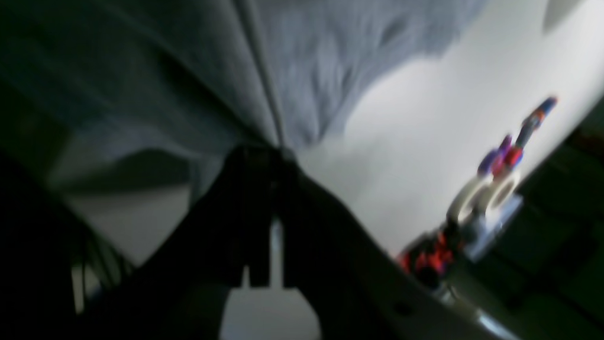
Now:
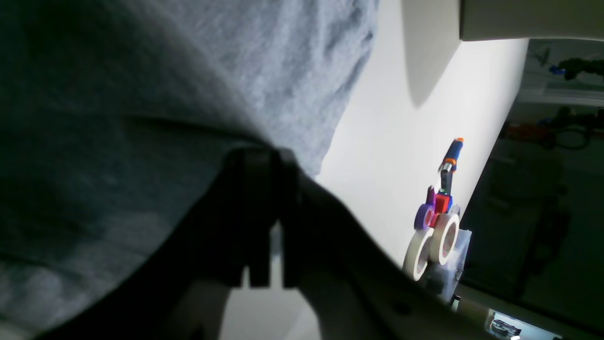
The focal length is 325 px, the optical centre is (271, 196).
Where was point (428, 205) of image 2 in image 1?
[500, 151]
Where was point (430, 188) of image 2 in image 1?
[508, 135]
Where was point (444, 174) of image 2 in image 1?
[526, 127]
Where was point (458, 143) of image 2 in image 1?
[552, 101]
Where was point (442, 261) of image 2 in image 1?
[487, 214]
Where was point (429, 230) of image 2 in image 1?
[489, 178]
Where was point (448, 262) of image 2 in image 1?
[489, 219]
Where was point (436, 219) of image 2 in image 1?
[499, 169]
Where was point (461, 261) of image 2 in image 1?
[498, 224]
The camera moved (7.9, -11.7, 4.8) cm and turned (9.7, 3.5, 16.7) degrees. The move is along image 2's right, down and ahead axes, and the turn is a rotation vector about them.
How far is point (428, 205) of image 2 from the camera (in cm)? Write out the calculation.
Match in image 1: (500, 151)
Lens distortion: small
Corrected for the turn = (500, 151) rotated by (-9.7, -3.5, -16.7) degrees = (453, 149)
Shift in y = 149 - 205 = -56 px
Pixels from centre = 149 - 196 = -47 px
Depth = (focal length * move down - pixels from centre * move ahead) / shift = (325 * (-11.7) - (-47) * 4.8) / (-56) = (-3802.5 - (-225.6)) / (-56) = -3576.9 / (-56) = 63.9 cm
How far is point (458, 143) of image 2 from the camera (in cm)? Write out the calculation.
Match in image 1: (552, 101)
Lens distortion: small
Corrected for the turn = (552, 101) rotated by (-9.7, -3.5, -16.7) degrees = (479, 95)
Shift in y = 95 - 143 = -48 px
Pixels from centre = 95 - 196 = -101 px
Depth = (focal length * move down - pixels from centre * move ahead) / shift = (325 * (-11.7) - (-101) * 4.8) / (-48) = (-3802.5 - (-484.8)) / (-48) = -3317.7 / (-48) = 69.1 cm
